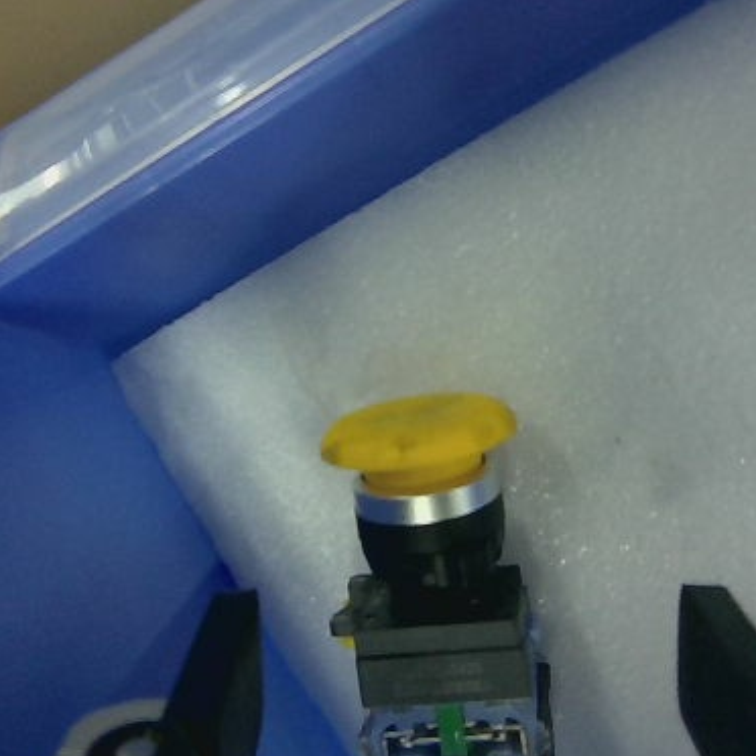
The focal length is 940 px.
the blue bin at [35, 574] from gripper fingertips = 7.2 cm
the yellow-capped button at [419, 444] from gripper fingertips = 3.5 cm
